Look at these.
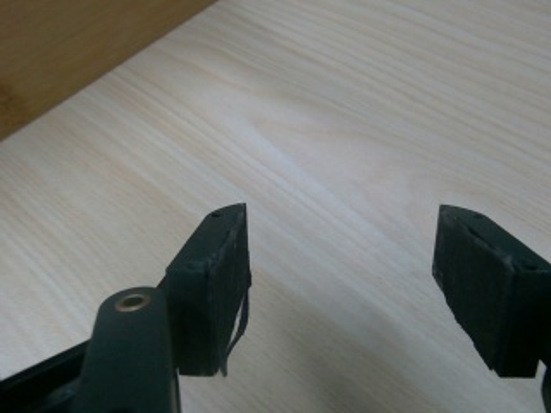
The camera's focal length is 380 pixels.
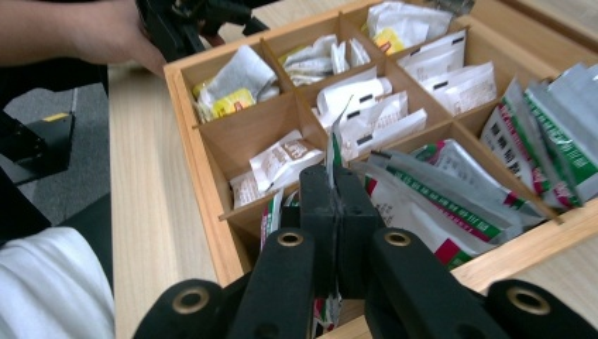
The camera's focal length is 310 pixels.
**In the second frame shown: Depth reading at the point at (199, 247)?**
around 22.8 cm

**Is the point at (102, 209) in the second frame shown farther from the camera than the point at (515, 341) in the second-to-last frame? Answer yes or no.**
yes

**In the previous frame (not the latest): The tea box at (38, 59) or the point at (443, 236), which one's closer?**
the point at (443, 236)

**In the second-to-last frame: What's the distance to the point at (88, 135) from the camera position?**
around 17.8 cm

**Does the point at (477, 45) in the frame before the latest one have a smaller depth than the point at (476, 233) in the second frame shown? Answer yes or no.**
no

